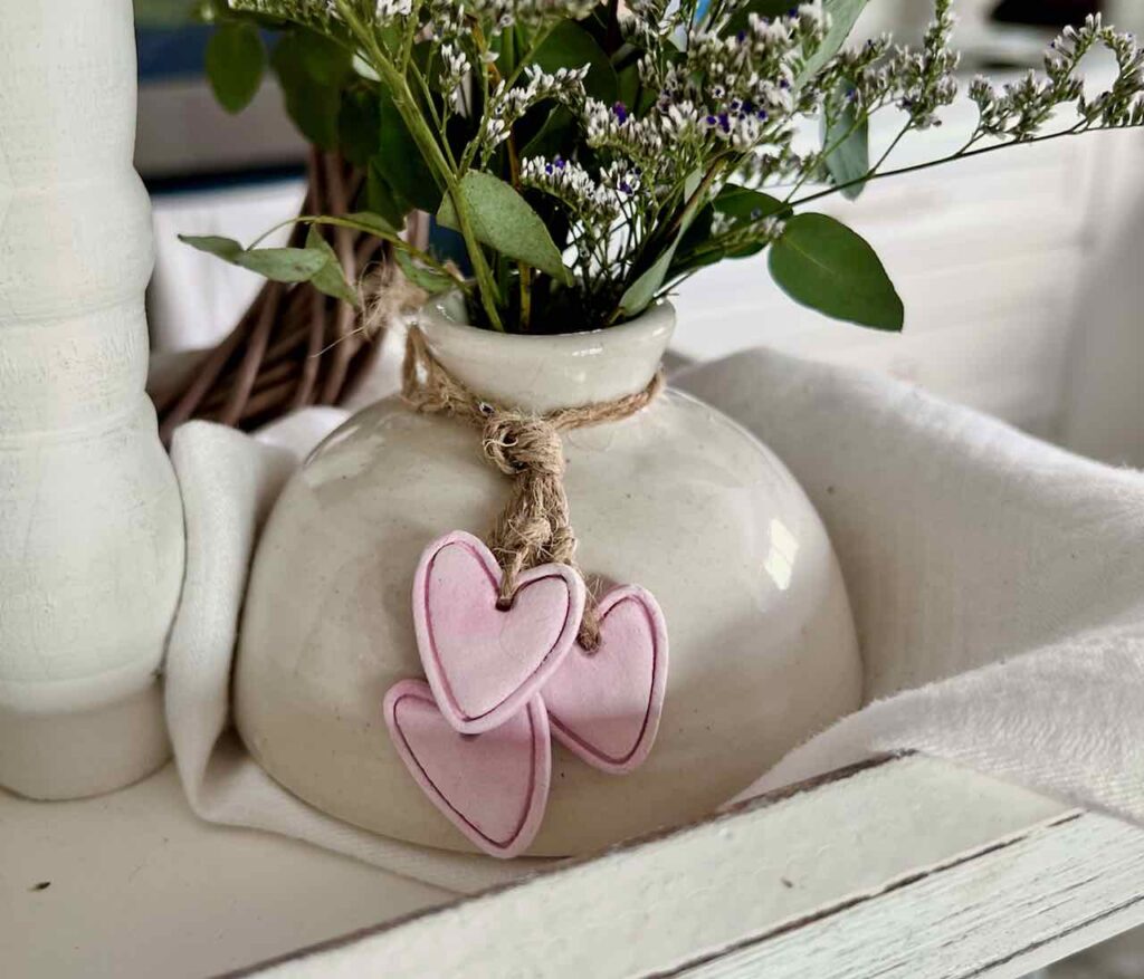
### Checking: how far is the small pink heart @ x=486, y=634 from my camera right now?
about 31.6 centimeters

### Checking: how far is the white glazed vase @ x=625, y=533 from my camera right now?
about 32.5 centimeters

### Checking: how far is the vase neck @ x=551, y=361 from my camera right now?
about 32.6 centimeters

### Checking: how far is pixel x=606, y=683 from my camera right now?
about 31.9 centimeters

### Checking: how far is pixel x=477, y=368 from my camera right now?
about 33.1 centimeters

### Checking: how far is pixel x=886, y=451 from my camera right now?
about 39.7 centimeters

